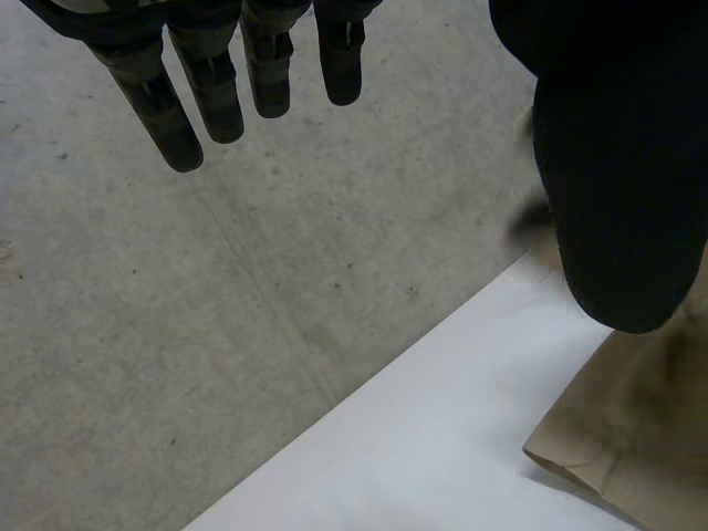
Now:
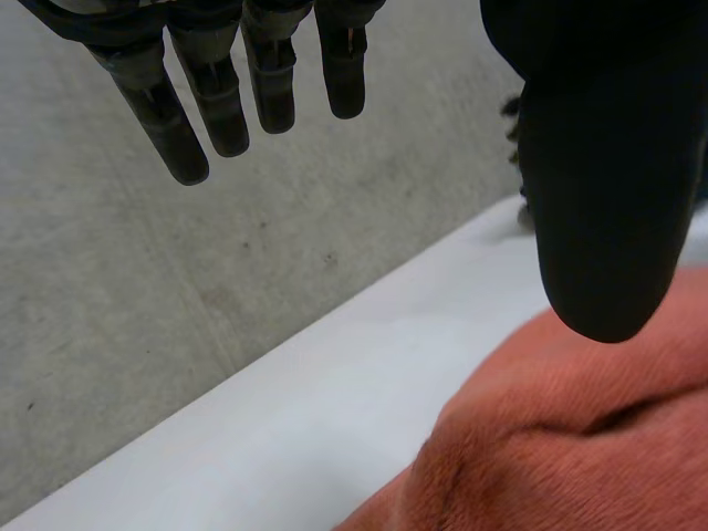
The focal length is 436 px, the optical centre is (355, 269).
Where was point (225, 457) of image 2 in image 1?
[349, 476]
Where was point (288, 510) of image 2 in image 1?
[422, 515]
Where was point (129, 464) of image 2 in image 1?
[259, 490]
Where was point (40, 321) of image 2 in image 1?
[175, 367]
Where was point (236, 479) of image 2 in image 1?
[365, 494]
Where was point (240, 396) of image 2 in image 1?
[348, 424]
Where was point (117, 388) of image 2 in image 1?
[239, 423]
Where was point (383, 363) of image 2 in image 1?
[482, 382]
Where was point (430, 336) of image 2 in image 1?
[525, 354]
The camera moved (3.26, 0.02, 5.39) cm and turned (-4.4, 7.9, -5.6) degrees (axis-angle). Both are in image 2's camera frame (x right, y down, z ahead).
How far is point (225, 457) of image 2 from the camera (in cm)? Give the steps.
In image 1: (349, 476)
Lens distortion: small
Without the rotation = (349, 476) rotated by (4.4, -7.9, 5.6) degrees = (271, 435)
Parallax in x = 271 − 225 = 46 px
Pixels from centre = 271 − 355 = -84 px
Depth = (focal length × move right − pixels from centre × move ahead) / parallax = (436 × 3.26 − (-84) × 5.39) / 46 = (1421.36 − (-452.76)) / 46 = 1874.12 / 46 = 40.7 cm
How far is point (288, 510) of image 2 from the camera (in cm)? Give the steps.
In image 1: (422, 515)
Lens distortion: small
Without the rotation = (422, 515) rotated by (4.4, -7.9, 5.6) degrees = (339, 473)
Parallax in x = 339 − 288 = 51 px
Pixels from centre = 339 − 355 = -16 px
Depth = (focal length × move right − pixels from centre × move ahead) / parallax = (436 × 3.26 − (-16) × 5.39) / 51 = (1421.36 − (-86.24)) / 51 = 1507.6 / 51 = 29.6 cm
